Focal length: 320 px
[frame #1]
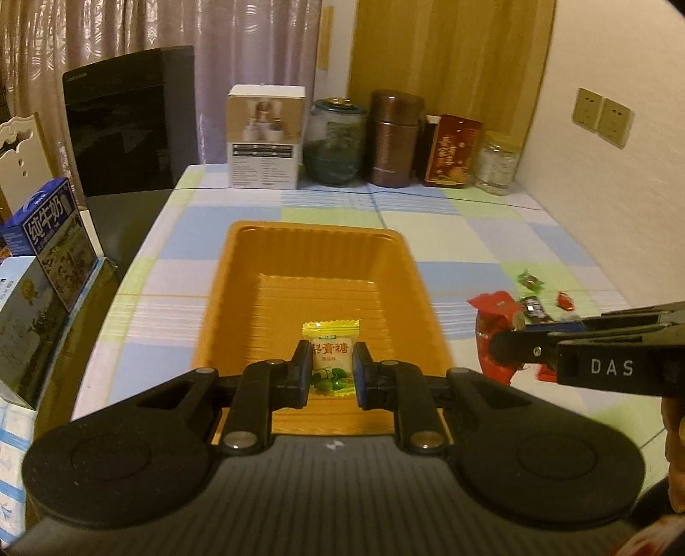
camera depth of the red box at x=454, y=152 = 24 inches
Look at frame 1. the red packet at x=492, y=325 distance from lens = 7 inches
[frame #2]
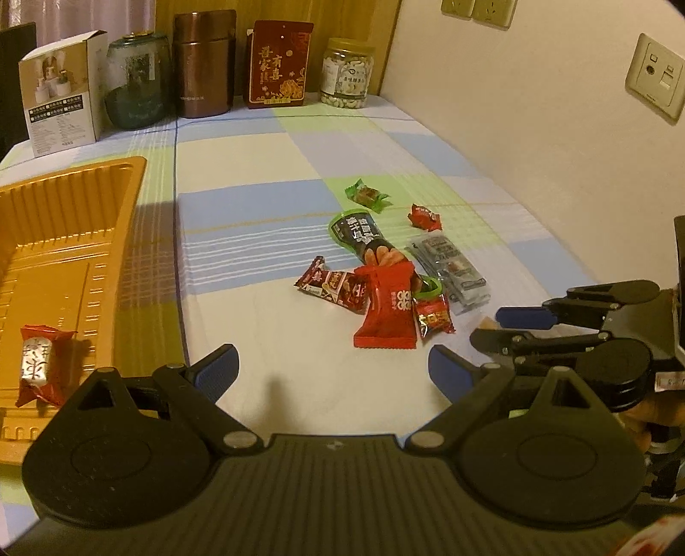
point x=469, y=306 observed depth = 10 inches
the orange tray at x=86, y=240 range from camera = 10 inches
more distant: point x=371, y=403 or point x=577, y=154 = point x=577, y=154
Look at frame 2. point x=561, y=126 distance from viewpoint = 13 inches
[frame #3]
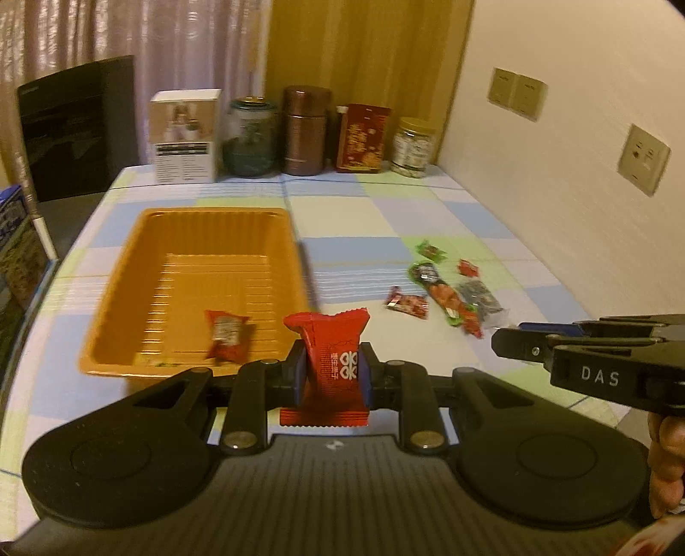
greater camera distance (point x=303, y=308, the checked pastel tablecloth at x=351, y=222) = the checked pastel tablecloth at x=351, y=222
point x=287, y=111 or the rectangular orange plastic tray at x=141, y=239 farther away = point x=287, y=111
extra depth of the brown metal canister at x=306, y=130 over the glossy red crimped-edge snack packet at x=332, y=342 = 19 inches
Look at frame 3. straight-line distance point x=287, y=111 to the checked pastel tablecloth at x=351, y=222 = 11 inches
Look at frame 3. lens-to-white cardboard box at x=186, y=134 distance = 21 inches
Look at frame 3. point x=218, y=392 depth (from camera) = 3 inches
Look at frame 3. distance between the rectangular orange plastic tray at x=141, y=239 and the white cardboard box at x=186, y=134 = 11 inches
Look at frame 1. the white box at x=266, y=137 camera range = 20 inches
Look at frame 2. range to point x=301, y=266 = 11 inches
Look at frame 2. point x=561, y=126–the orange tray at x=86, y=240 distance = 23 inches
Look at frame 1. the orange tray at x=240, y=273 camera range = 14 inches
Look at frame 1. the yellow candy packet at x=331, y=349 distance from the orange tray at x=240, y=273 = 9 inches
